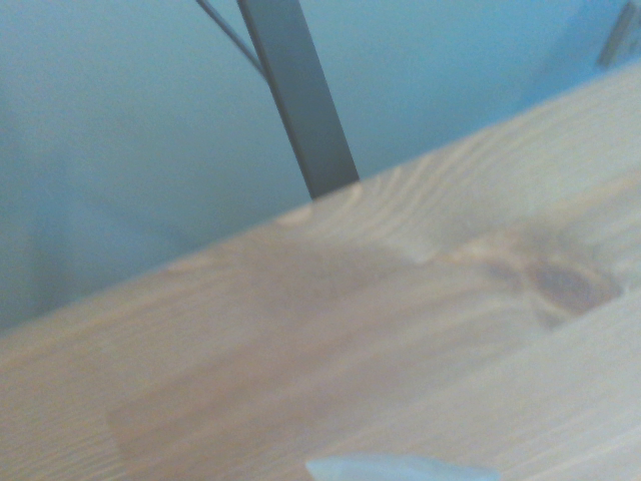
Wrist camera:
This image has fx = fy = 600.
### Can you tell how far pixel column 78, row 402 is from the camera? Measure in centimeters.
20.6 centimeters

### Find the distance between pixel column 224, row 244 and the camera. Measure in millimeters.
225 millimeters

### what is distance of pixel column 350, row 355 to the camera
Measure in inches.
8.3 inches

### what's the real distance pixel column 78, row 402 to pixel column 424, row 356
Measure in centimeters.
11.8 centimeters

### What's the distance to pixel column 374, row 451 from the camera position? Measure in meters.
0.201 meters

